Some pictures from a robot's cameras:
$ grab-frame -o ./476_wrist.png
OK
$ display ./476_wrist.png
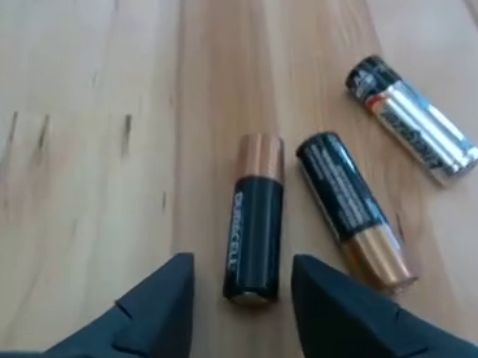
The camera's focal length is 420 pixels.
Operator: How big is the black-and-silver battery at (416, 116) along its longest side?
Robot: Maybe 4.9 cm.
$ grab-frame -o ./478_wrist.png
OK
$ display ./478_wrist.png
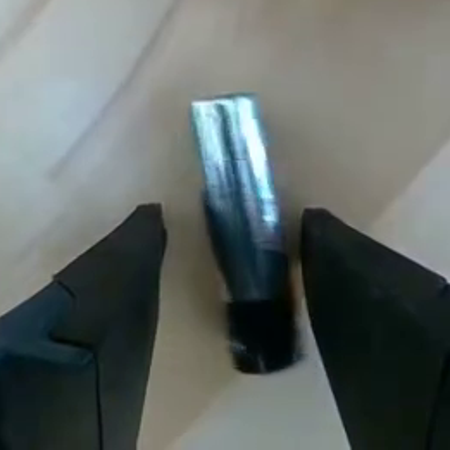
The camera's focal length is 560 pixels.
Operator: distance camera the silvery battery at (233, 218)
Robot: Depth: 9.4 cm.
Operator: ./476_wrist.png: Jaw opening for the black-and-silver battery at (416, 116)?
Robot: I'd put it at 1.5 cm.
